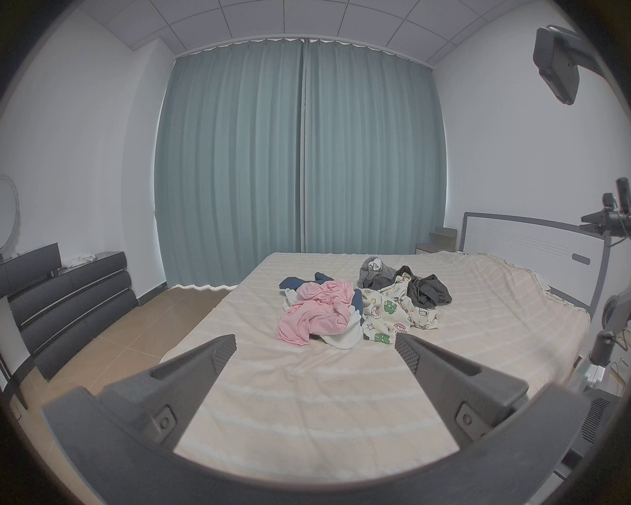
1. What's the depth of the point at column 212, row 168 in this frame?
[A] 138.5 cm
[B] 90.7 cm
A
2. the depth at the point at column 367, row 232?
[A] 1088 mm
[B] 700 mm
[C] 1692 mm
C
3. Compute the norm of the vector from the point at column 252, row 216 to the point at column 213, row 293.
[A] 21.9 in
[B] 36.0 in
B
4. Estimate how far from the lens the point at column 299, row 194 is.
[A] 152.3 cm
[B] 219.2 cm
A
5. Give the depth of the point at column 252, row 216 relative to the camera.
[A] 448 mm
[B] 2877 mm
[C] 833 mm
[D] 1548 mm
D
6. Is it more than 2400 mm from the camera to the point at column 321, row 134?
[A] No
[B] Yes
A
